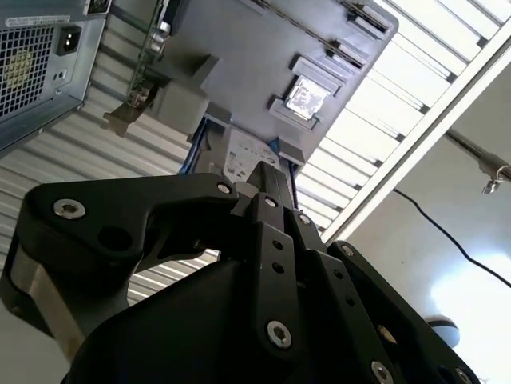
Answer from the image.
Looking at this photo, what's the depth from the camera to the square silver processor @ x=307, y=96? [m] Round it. 0.33 meters
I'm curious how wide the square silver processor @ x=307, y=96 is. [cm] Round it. 4 centimeters
